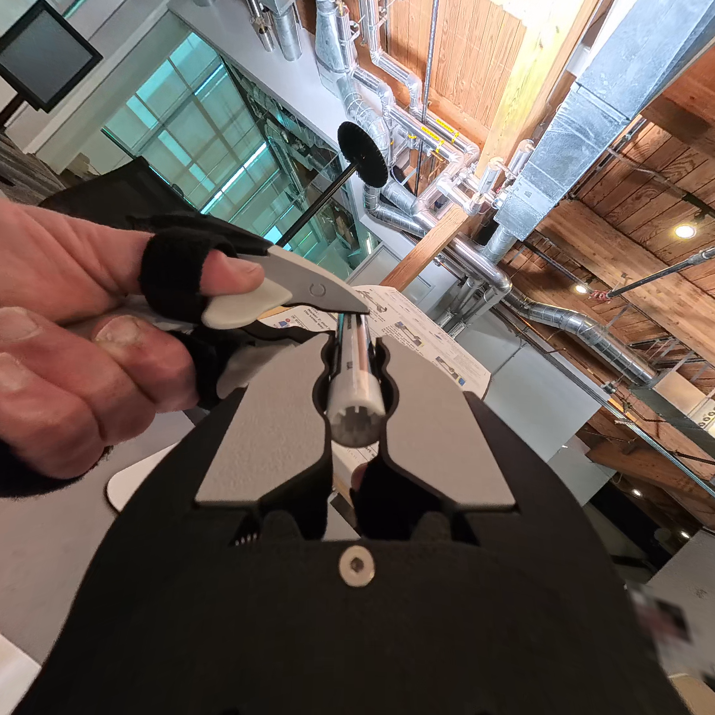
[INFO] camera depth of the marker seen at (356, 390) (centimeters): 8.9
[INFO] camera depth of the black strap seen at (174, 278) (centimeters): 11.6
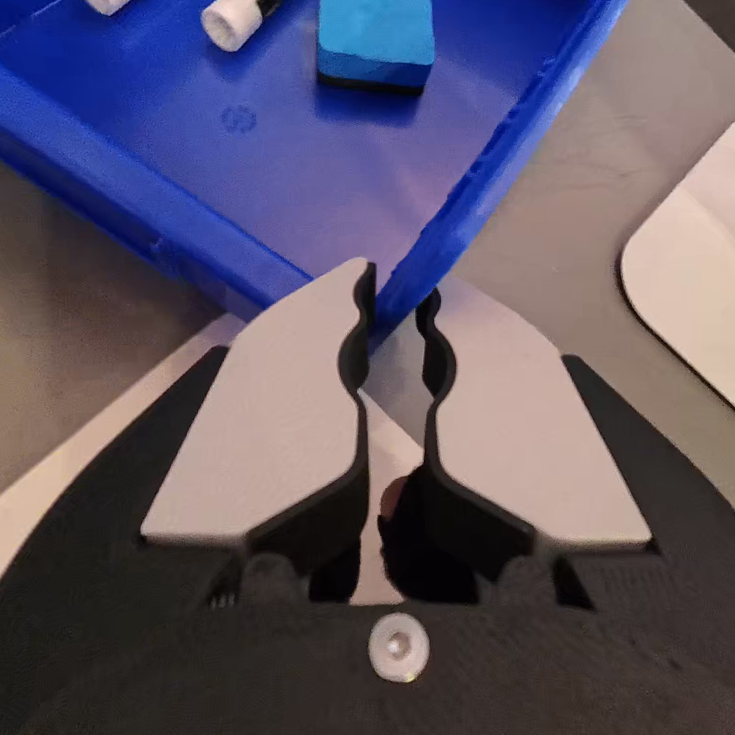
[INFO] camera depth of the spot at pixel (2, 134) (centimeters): 12.7
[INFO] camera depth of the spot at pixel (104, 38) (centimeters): 19.5
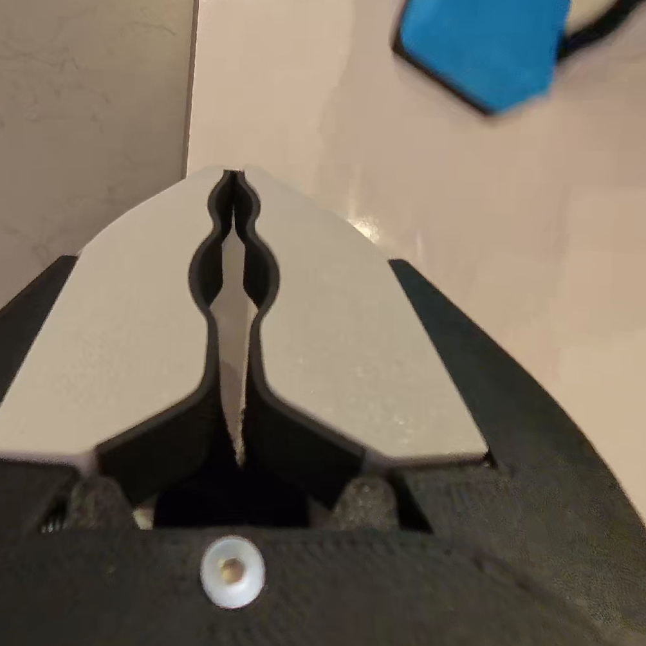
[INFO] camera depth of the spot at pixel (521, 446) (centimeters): 7.4
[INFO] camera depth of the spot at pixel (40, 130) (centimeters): 11.4
